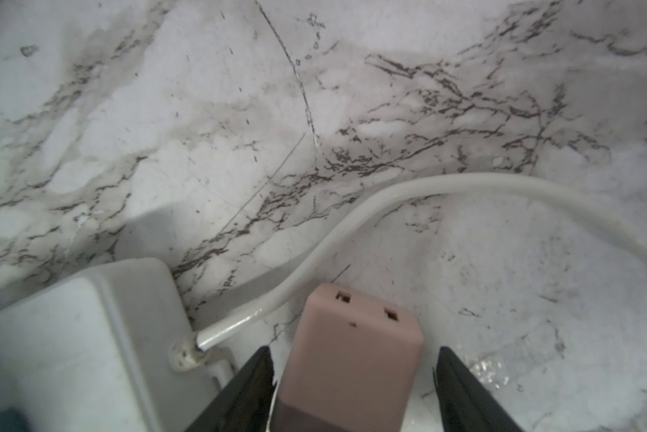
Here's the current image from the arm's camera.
The hand-frame displacement from the fingertips to the white power strip at [79, 354] is 9.0 cm to the left, 1.5 cm up and 0.8 cm back.
For the fingers to point right at the dusty pink plug at [358, 333], the wrist-cam view says move up.
